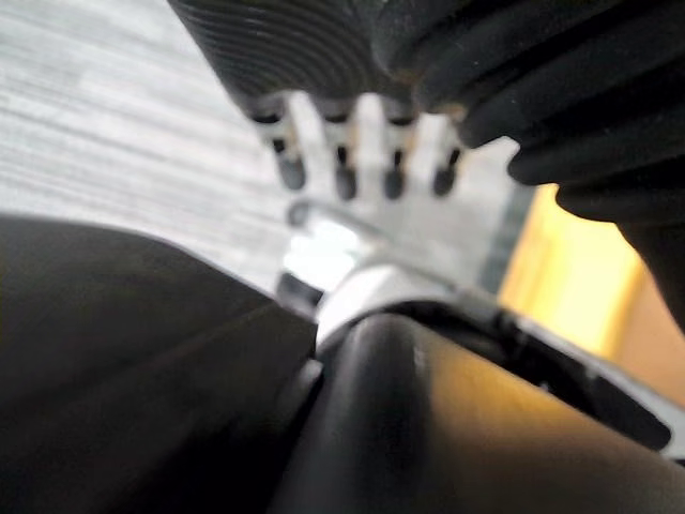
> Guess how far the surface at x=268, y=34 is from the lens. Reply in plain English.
Roughly 7.7 centimetres.
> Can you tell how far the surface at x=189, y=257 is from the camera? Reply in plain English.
Estimated at 7.6 centimetres.
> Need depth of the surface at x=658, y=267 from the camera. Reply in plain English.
8.1 centimetres.
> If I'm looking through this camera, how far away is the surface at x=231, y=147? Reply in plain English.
The depth is 54.9 centimetres.
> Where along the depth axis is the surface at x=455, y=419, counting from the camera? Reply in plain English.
The camera is 6.1 centimetres from the surface at x=455, y=419.
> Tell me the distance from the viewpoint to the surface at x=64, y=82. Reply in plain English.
Roughly 51.2 centimetres from the viewpoint.
